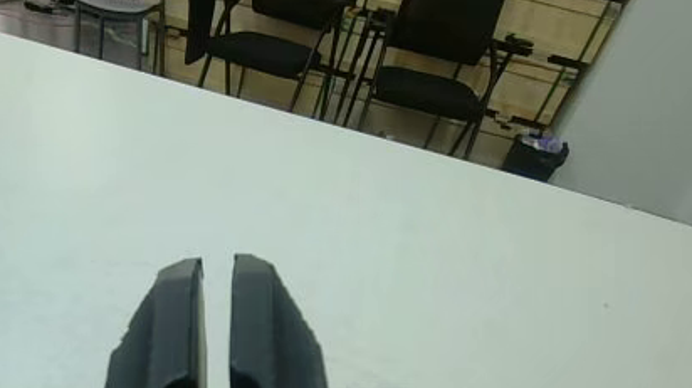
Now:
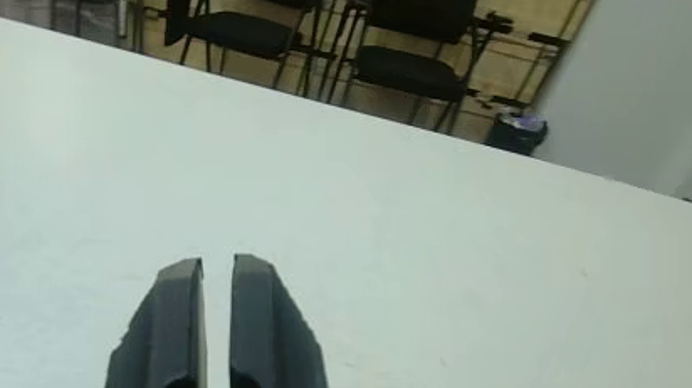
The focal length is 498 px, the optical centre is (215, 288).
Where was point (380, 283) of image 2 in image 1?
[397, 309]
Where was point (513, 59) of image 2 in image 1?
[532, 81]
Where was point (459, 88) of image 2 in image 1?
[478, 108]
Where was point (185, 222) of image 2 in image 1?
[209, 246]
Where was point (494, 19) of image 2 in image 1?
[513, 41]
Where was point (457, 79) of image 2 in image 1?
[476, 100]
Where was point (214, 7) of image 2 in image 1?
[234, 27]
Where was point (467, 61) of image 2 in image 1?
[486, 82]
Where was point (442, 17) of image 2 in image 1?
[461, 39]
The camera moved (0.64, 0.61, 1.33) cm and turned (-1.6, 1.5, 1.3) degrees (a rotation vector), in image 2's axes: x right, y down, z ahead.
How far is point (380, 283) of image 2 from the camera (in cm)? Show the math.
Match in image 1: (397, 309)
Lens distortion: small
Corrected for the turn = (397, 309) rotated by (1.6, -1.5, -1.3) degrees = (383, 291)
Disparity in y = 291 - 283 = 8 px, too small to triangulate
Depth by eye ≈ 32.5 cm
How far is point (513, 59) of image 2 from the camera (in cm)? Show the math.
Match in image 1: (532, 81)
Lens distortion: small
Corrected for the turn = (532, 81) rotated by (1.6, -1.5, -1.3) degrees = (513, 61)
Disparity in y = 61 - 59 = 2 px, too small to triangulate
Depth by eye ≈ 253.2 cm
